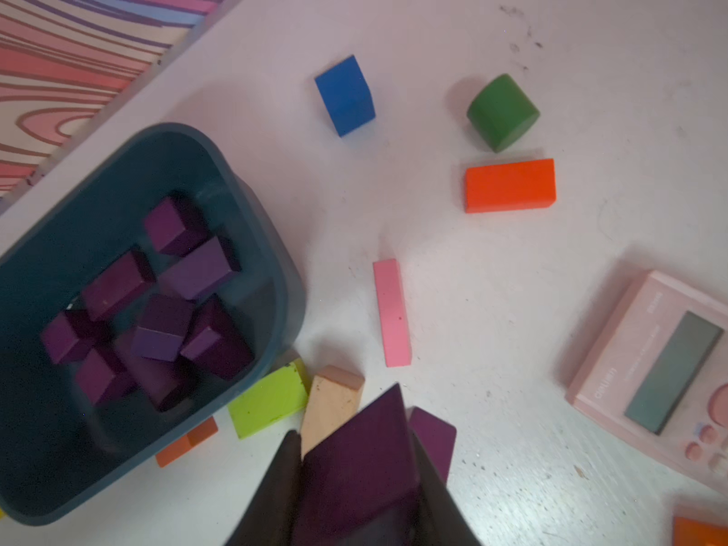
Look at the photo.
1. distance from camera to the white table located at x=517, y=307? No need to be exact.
Roughly 0.20 metres
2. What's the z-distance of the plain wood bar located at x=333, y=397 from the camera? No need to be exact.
Roughly 0.19 metres
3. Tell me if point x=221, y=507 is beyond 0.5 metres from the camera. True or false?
False
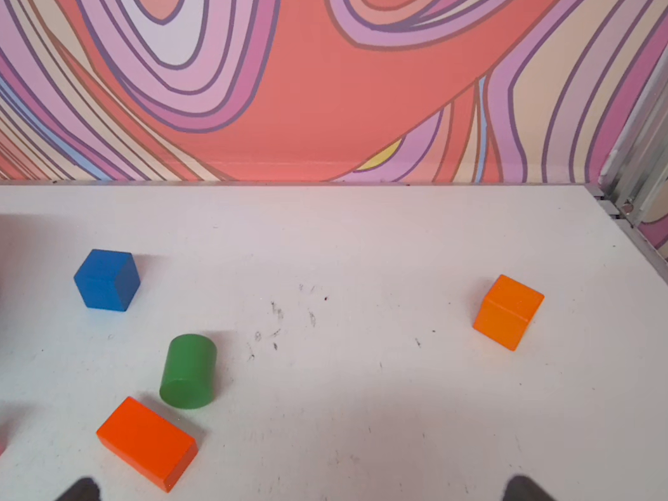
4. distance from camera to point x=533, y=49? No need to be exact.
Roughly 0.41 metres
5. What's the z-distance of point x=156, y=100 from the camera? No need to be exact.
Roughly 0.41 metres
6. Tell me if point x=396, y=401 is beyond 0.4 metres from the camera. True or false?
False
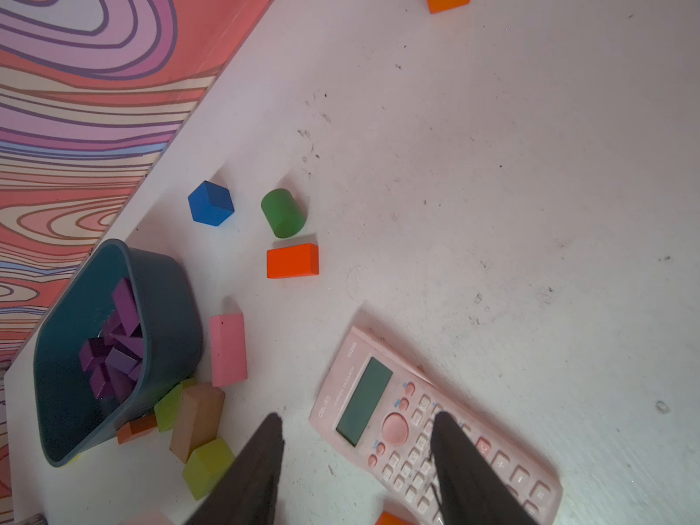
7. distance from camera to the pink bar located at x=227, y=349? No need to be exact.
Roughly 0.28 metres
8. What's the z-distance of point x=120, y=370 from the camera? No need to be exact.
Roughly 0.35 metres
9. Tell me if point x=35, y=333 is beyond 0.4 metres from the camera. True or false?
True
